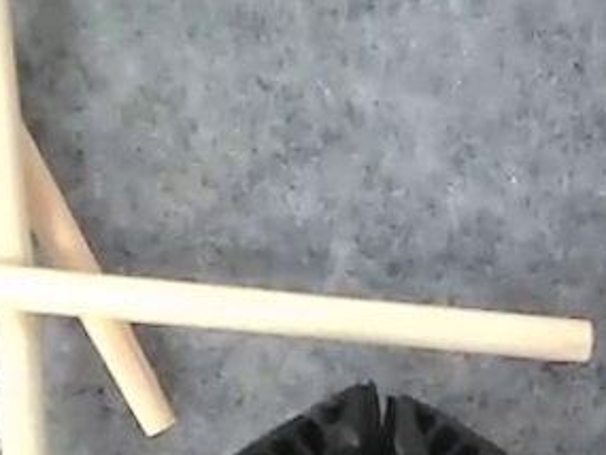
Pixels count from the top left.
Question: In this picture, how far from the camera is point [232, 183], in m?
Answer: It's 0.147 m away.

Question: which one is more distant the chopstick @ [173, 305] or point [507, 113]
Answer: The more distant is point [507, 113].

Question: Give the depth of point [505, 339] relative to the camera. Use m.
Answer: Somewhere near 0.120 m.

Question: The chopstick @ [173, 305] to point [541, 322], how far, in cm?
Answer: 4.7 cm

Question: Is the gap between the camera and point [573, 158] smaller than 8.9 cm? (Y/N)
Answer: N

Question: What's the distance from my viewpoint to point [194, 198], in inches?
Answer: Estimated at 5.8 in.

